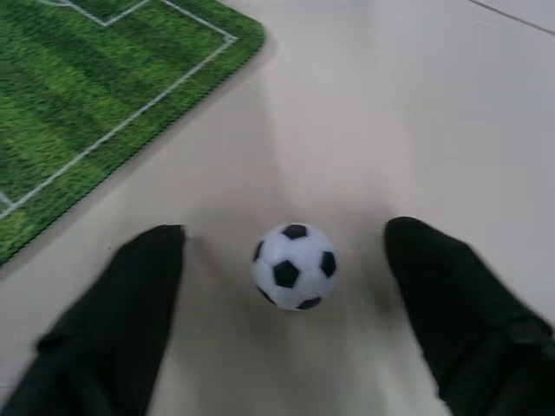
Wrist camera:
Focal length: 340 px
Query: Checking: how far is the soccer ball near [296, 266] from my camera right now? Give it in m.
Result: around 0.08 m
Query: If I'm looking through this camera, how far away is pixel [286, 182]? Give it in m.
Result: around 0.12 m
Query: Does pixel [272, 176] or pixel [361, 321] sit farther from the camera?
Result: pixel [272, 176]
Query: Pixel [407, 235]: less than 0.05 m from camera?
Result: no
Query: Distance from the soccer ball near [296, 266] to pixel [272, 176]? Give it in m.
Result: around 0.04 m
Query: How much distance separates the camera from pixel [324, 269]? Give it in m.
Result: around 0.09 m
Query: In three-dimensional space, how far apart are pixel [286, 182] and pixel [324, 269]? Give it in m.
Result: around 0.04 m
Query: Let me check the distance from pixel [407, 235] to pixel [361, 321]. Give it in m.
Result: around 0.03 m
